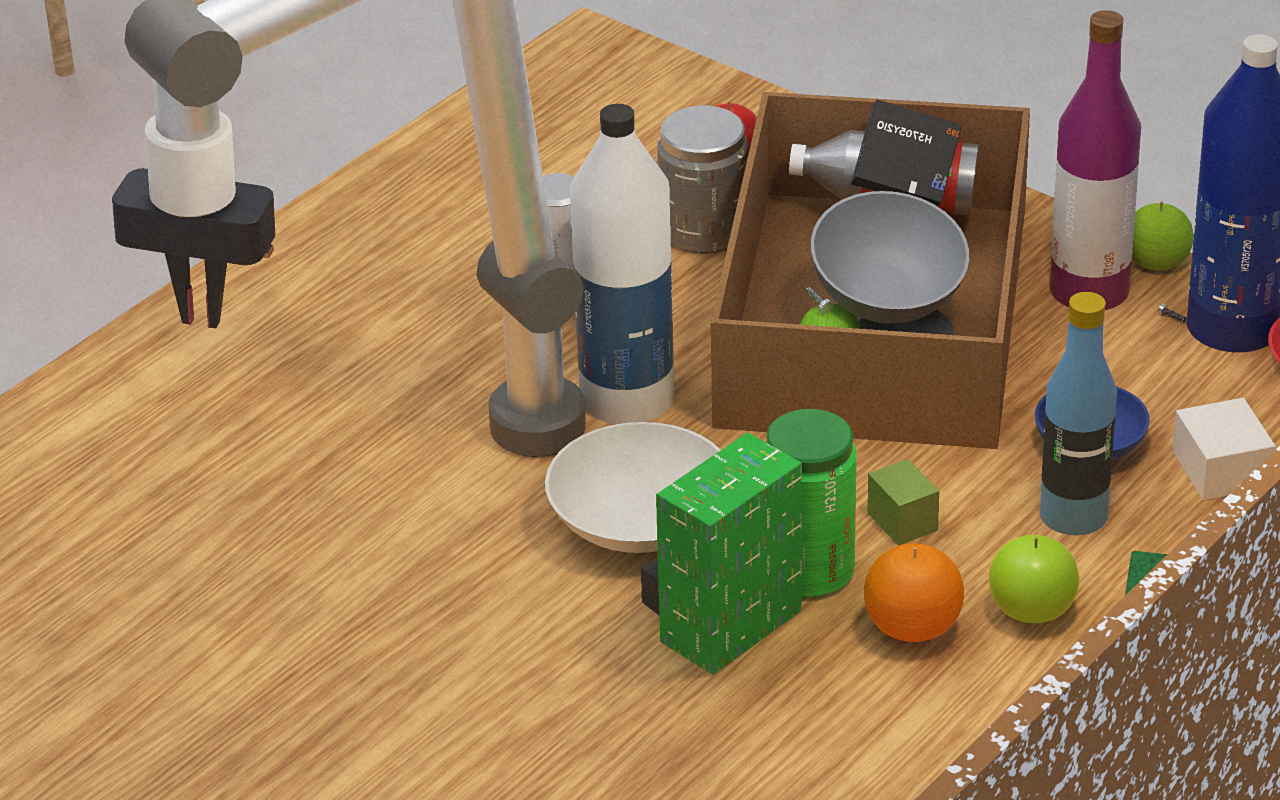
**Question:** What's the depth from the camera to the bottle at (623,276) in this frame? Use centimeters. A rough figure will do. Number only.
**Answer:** 314

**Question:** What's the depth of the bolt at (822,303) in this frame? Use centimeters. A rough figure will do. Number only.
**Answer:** 325

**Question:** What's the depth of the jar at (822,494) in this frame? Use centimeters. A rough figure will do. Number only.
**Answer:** 297

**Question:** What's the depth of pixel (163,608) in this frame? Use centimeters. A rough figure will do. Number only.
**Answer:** 306

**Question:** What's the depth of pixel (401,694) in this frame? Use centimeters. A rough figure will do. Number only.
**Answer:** 296

